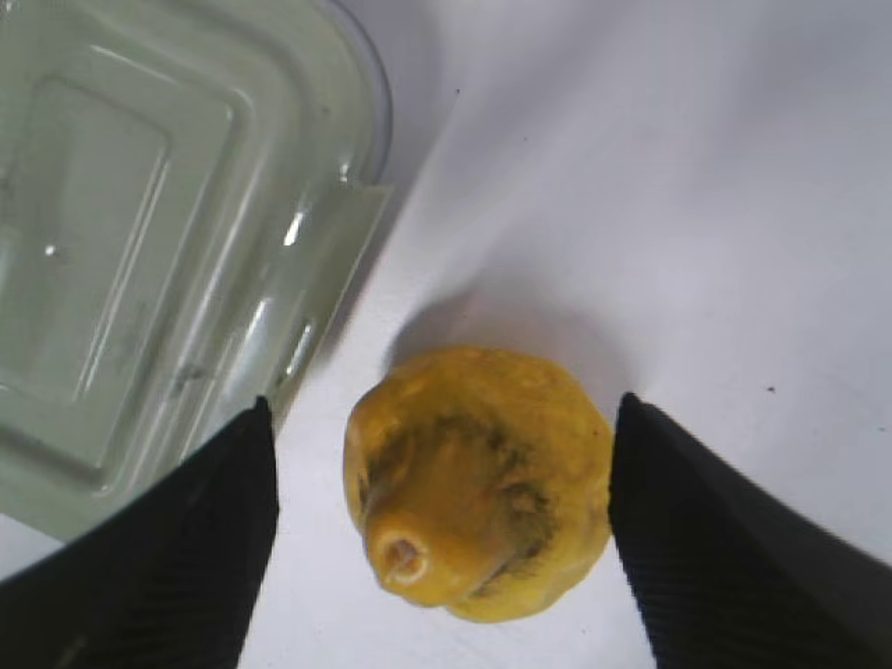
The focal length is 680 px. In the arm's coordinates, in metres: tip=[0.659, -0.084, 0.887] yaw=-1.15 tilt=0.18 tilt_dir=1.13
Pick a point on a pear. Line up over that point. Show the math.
Pear: pixel (481, 482)
Spot straight below the gripper: (472, 303)
Gap right in the picture ≈ 0.006 m
Gap up in the picture ≈ -0.027 m
Picture right, in the arm's axes = (cos(yaw), sin(yaw)) = (cos(-1.15), sin(-1.15)) = (0.408, -0.913)
Picture up, in the arm's axes = (-sin(yaw), cos(yaw)) = (0.913, 0.408)
Move = gap right · picture right + gap up · picture up = 0.006 · (0.408, -0.913) + (-0.027) · (0.913, 0.408) = (-0.022, -0.016) m
Target = tip + move = (0.659, -0.084) + (-0.022, -0.016) = (0.637, -0.100) m
Distance to move = √((-0.022)² + (-0.016)²) = 0.027 m
Lined up to begin with (within 0.02 m)? 0.027 ≥ 0.02, so no
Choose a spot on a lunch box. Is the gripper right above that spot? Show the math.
Lunch box: pixel (155, 237)
Spot straight below the gripper: (472, 303)
Gap right in the picture ≈ -0.098 m
Gap up in the picture ≈ 0.019 m
Picture right, in the arm's axes = (cos(yaw), sin(yaw)) = (cos(-1.15), sin(-1.15)) = (0.408, -0.913)
Picture up, in the arm's axes = (-sin(yaw), cos(yaw)) = (0.913, 0.408)
Move = gap right · picture right + gap up · picture up = -0.098 · (0.408, -0.913) + 0.019 · (0.913, 0.408) = (-0.023, 0.097) m
Target = tip + move = (0.659, -0.084) + (-0.023, 0.097) = (0.636, 0.013) m
Distance to move = √((-0.023)² + 0.097²) = 0.100 m
Lined up (within 0.02 m)? 0.100 ≥ 0.02, so no
